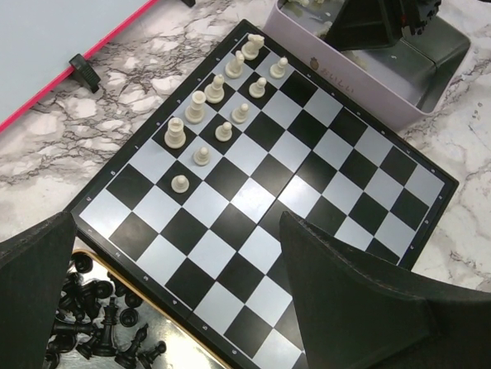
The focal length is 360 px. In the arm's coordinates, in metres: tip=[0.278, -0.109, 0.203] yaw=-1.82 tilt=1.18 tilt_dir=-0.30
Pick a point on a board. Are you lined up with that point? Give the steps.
Board: at (312, 161)
Going straight down, the gripper lands at: (161, 256)
Gap right in the image ~ 0.146 m
Gap up in the image ~ 0.091 m
Image right, in the arm's axes = (cos(yaw), sin(yaw)) = (cos(-1.82), sin(-1.82)) = (-0.247, -0.969)
Image up, in the arm's axes = (-sin(yaw), cos(yaw)) = (0.969, -0.247)
Move = gap right * image right + gap up * image up = 0.146 * (-0.247, -0.969) + 0.091 * (0.969, -0.247) = (0.052, -0.164) m
Target = tip + move = (0.278, -0.109) + (0.052, -0.164) = (0.330, -0.273) m
Distance to move = sqrt(0.052**2 + (-0.164)**2) = 0.172 m
Lined up (within 0.02 m)? 0.172 >= 0.02, so no
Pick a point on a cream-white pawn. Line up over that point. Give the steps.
Cream-white pawn: at (256, 89)
Going straight down, the gripper lands at: (161, 256)
Gap right in the image ~ 0.091 m
Gap up in the image ~ 0.162 m
Image right, in the arm's axes = (cos(yaw), sin(yaw)) = (cos(-1.82), sin(-1.82)) = (-0.247, -0.969)
Image up, in the arm's axes = (-sin(yaw), cos(yaw)) = (0.969, -0.247)
Move = gap right * image right + gap up * image up = 0.091 * (-0.247, -0.969) + 0.162 * (0.969, -0.247) = (0.135, -0.128) m
Target = tip + move = (0.278, -0.109) + (0.135, -0.128) = (0.413, -0.237) m
Distance to move = sqrt(0.135**2 + (-0.128)**2) = 0.186 m
Lined up to begin with (within 0.02 m)? 0.186 >= 0.02, so no
